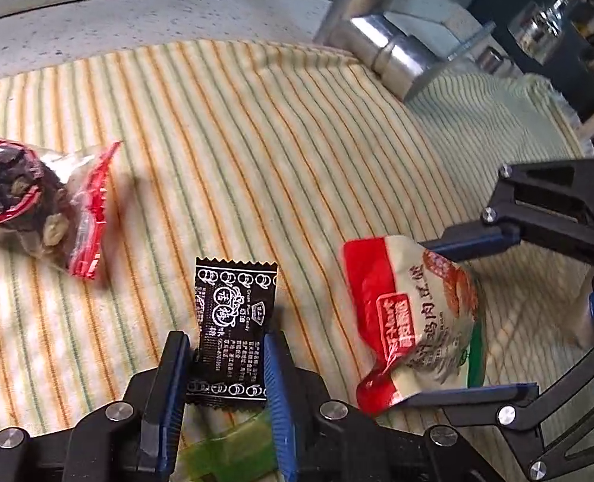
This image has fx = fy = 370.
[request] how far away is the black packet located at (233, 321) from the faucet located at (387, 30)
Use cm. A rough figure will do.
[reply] 21
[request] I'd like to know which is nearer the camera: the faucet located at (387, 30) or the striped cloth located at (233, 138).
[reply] striped cloth
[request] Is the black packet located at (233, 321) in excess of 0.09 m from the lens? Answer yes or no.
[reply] Yes
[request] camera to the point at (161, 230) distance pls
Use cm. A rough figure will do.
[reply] 14
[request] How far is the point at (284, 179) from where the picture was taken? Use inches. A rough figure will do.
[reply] 7
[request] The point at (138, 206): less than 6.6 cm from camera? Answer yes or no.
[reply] No
